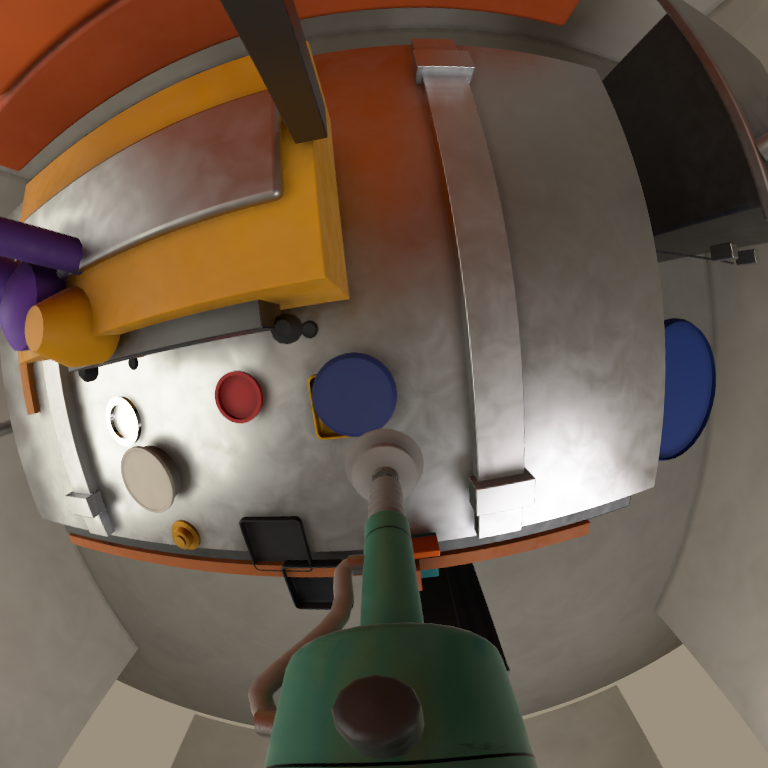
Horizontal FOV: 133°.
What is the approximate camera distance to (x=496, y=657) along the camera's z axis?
0.162ft

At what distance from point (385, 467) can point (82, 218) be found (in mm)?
434

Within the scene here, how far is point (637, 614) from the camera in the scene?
1.594 m

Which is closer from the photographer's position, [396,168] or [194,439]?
[396,168]

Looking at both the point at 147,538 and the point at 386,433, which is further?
the point at 147,538

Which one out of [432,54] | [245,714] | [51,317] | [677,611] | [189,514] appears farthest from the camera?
[245,714]

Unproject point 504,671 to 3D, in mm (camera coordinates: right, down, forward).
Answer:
(25, 59, 47)

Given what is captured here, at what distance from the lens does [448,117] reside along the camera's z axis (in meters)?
0.402

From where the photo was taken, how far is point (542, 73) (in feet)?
1.312

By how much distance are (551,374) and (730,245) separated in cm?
86.3

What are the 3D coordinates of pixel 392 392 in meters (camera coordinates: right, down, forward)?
(0.012, 0.012, 0.467)

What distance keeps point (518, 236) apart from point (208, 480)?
677 mm

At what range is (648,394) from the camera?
0.498 metres

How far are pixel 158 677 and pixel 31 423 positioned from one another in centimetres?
336.2

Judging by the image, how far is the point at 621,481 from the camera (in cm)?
52.6

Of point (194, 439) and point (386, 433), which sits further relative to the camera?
point (194, 439)

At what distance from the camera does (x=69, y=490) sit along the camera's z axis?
1.800 feet

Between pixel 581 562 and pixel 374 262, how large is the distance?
195.2 centimetres

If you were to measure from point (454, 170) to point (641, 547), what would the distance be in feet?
7.576

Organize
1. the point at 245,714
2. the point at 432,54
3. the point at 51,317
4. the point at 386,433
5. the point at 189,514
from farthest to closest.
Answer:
the point at 245,714 → the point at 189,514 → the point at 432,54 → the point at 51,317 → the point at 386,433

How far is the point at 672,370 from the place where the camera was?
73.9 cm

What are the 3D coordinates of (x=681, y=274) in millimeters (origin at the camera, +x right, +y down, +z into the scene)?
(1628, -599, 1223)

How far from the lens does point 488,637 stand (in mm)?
624
